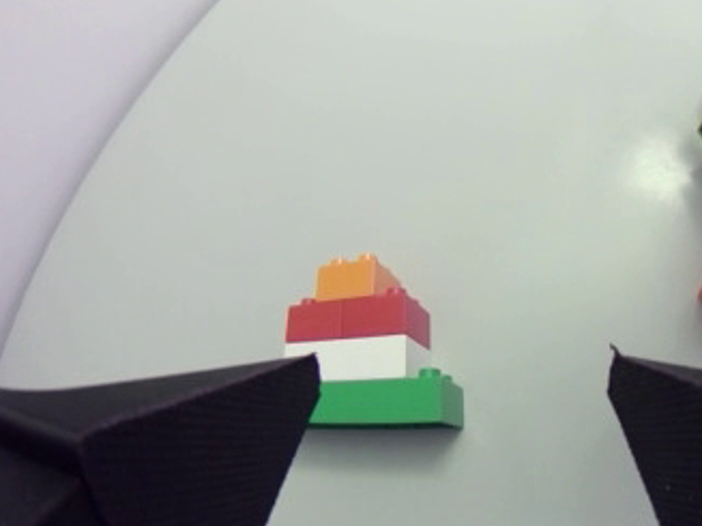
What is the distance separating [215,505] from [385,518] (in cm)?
16.2

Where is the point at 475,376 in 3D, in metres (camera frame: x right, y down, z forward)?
(0.056, 0.053, 0.215)

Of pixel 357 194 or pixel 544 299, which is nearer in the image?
pixel 544 299

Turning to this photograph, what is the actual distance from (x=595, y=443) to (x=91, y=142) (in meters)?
0.569

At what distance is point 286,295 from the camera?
0.938ft

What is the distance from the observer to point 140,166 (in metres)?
0.436

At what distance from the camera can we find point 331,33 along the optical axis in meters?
0.374

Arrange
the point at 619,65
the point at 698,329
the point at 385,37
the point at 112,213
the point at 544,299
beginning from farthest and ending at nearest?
the point at 112,213
the point at 385,37
the point at 619,65
the point at 544,299
the point at 698,329

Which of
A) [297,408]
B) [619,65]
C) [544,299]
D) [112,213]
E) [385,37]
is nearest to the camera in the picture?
[297,408]

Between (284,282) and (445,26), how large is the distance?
0.209 m

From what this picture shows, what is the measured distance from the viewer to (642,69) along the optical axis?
0.229 m

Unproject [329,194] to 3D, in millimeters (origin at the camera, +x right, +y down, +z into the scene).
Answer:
(-14, -42, 300)

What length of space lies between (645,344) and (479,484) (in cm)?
9.6

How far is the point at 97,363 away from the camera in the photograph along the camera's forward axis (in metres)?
0.359

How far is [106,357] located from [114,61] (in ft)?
1.101

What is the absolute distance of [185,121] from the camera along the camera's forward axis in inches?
16.77

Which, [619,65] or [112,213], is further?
[112,213]

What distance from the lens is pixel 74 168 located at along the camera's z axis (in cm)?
50.2

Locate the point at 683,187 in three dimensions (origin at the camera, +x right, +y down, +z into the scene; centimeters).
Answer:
(16.0, -3.6, 19.5)

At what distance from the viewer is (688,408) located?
66 mm

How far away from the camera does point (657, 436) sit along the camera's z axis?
77 millimetres

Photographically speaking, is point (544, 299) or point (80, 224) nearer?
point (544, 299)

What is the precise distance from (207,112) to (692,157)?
0.380 metres
